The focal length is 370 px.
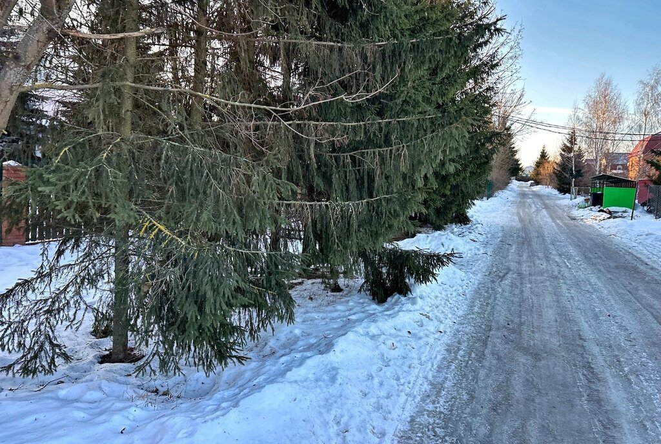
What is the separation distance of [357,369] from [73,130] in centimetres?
362

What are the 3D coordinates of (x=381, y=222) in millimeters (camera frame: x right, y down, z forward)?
(706, 4, 5102)

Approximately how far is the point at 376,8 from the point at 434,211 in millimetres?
8687

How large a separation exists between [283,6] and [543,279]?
7.16 m

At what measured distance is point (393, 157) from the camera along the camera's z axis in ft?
15.9

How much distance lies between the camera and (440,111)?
6.03 m

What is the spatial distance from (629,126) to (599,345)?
32.3m

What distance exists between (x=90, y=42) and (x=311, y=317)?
424 centimetres

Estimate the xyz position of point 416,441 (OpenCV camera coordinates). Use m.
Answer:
(0.70, 1.80, 3.03)

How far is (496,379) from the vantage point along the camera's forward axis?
3.97 m

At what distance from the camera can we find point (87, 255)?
3.82m

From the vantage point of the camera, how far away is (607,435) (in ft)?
10.1

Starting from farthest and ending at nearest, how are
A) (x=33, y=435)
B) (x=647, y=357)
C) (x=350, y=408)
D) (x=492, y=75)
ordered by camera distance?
(x=492, y=75)
(x=647, y=357)
(x=350, y=408)
(x=33, y=435)

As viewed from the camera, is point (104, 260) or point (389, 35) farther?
point (389, 35)

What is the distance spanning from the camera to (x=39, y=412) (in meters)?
2.98

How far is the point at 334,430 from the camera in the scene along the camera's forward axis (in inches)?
121

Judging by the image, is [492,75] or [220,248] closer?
[220,248]

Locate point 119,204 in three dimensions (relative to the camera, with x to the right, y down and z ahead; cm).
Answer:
(-169, -14, 297)

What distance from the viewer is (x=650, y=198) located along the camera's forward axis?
63.3 feet

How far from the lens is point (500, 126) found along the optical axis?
19953 millimetres

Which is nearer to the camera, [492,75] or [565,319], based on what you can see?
[565,319]

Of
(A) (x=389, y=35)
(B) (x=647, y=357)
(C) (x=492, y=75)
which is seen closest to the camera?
(B) (x=647, y=357)

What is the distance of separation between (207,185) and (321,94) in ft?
7.17
